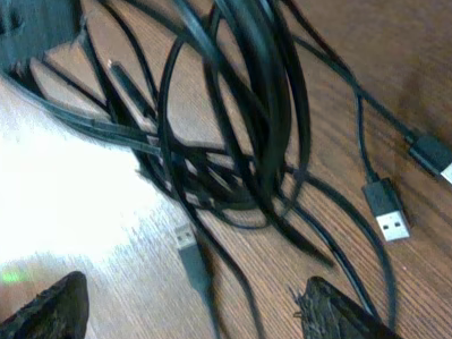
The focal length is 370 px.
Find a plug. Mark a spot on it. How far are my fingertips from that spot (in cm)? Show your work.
Where the fingertips would meet: pixel (197, 293), depth ~ 9.5 cm
Plug: pixel (381, 196), depth ~ 18.1 cm
Forward = object depth - fingertip depth = 18.1 - 9.5 = 8.6 cm
Right of the fingertips ~ 9.0 cm
Down from the fingertips ~ -1.6 cm
Distance = sqrt(forward**2 + right**2 + down**2) = sqrt(8.6**2 + 9.0**2 + (-1.6)**2) = 12.6 cm
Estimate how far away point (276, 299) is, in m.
0.203
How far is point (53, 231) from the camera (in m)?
0.321
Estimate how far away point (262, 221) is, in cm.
21.7
